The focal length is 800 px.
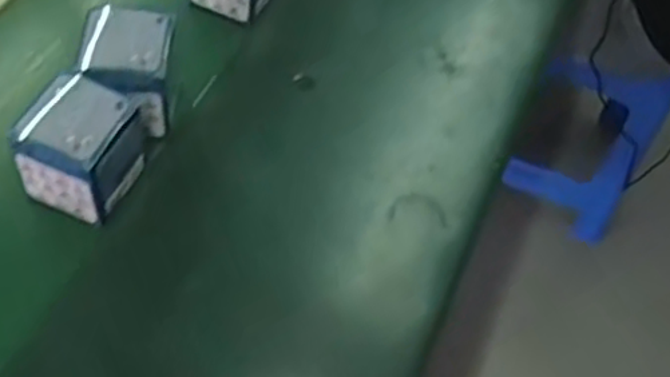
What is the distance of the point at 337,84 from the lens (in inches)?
34.49

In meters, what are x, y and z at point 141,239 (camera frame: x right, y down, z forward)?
(-0.175, 0.046, 0.722)

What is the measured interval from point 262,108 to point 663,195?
1111 millimetres

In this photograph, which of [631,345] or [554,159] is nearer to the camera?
[631,345]

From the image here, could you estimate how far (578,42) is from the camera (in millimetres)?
1348

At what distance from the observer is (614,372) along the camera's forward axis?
4.789 ft

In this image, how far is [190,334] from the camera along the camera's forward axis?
67.9 cm

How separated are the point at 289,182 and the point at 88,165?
0.198m

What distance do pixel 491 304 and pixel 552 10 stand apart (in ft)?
1.997

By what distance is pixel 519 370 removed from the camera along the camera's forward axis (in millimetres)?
1408

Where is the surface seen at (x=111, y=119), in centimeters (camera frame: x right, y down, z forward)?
(-19.2, -5.9, 68.6)

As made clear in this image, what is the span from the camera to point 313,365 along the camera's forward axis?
0.674m

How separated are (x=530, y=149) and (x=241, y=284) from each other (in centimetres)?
121.2

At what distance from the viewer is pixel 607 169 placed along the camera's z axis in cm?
151.5

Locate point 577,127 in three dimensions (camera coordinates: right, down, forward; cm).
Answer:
(54.1, -13.6, 179.5)

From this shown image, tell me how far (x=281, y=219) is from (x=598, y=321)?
94.5cm

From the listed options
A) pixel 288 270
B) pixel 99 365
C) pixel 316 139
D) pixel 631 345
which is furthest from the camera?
pixel 631 345

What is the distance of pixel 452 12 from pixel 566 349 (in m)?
0.733

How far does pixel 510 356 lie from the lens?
4.624 ft

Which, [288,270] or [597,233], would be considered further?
[597,233]

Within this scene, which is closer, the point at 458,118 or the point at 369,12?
the point at 458,118

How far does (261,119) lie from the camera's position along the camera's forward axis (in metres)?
0.828

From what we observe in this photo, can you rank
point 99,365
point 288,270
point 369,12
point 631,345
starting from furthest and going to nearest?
point 631,345 > point 369,12 > point 288,270 > point 99,365
